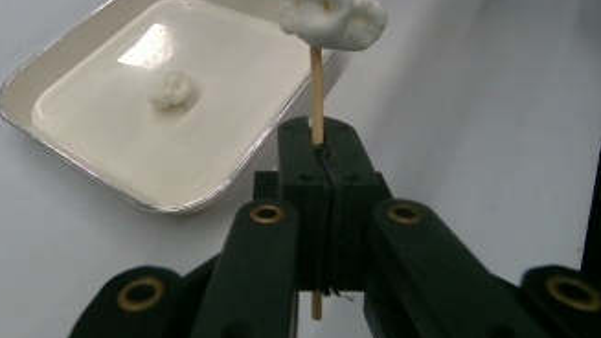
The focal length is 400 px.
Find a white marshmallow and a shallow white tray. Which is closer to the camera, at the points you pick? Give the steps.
White marshmallow: at (173, 92), depth ≈ 20.8 cm
Shallow white tray: at (190, 22), depth ≈ 26.3 cm
Depths: 20.8 < 26.3
Answer: white marshmallow
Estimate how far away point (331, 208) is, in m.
0.080
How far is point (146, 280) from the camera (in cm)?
6.1
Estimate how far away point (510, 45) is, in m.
0.226
